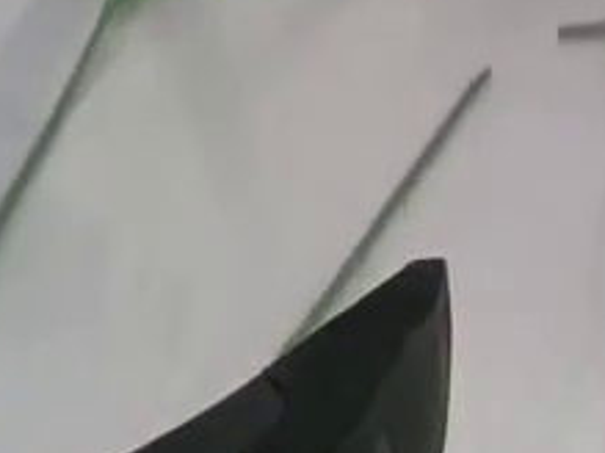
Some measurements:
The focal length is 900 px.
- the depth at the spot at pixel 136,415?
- About 33 centimetres.
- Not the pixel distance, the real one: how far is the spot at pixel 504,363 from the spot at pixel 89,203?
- About 18 centimetres.
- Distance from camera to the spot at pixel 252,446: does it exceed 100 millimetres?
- No.
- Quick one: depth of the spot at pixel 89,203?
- About 39 centimetres.
